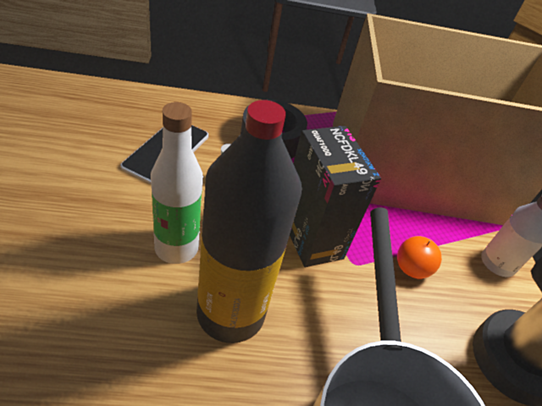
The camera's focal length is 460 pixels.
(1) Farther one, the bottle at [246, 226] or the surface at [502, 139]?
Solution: The surface at [502, 139]
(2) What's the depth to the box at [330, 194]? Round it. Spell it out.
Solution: Fifty-four centimetres
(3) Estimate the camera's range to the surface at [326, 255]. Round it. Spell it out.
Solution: Sixty-four centimetres
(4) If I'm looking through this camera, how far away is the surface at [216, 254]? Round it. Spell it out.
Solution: Forty-four centimetres
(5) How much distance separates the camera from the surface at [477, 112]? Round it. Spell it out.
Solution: Sixty-two centimetres
